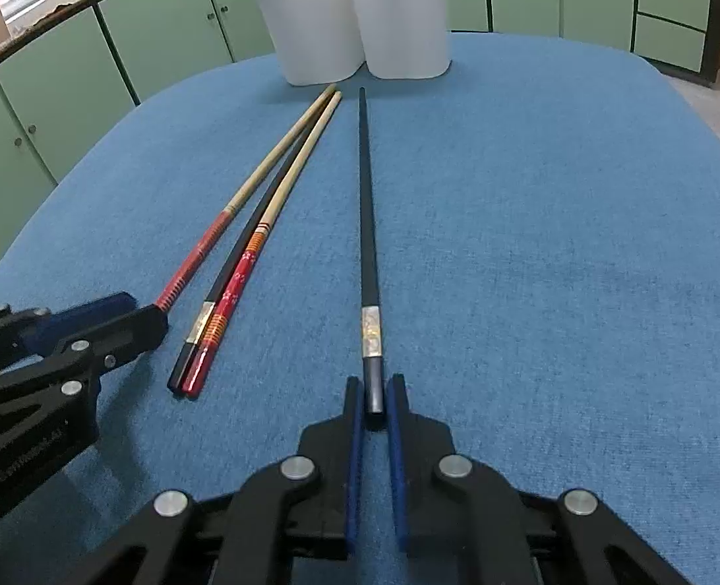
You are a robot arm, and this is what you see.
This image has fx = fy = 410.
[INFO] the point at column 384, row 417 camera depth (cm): 11.8
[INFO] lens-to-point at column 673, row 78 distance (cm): 126.7
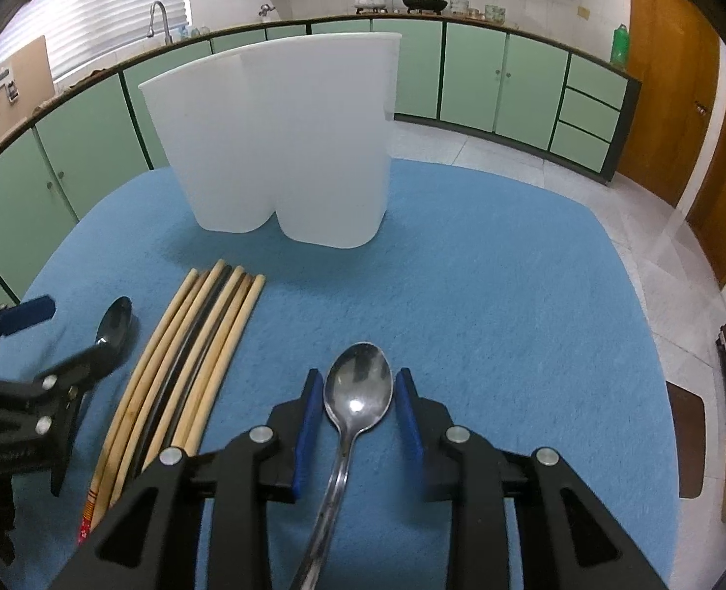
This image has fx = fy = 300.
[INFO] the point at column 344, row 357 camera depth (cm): 12.8
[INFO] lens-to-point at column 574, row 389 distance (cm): 11.9
